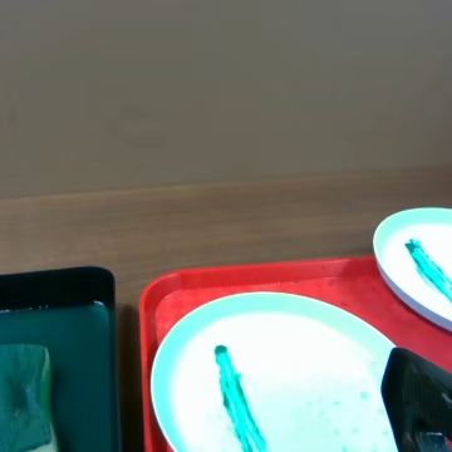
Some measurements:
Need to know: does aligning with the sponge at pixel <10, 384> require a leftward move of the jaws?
yes
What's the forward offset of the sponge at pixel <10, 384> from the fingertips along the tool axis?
0.124 metres
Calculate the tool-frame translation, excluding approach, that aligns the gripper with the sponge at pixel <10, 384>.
left: 0.112 metres / down: 0.140 metres
